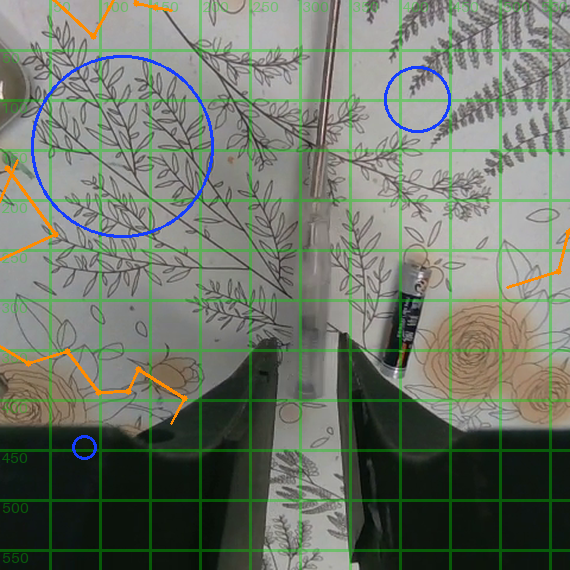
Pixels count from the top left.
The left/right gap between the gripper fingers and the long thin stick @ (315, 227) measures 0.002 m right.
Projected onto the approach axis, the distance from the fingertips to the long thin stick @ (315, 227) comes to 0.038 m.
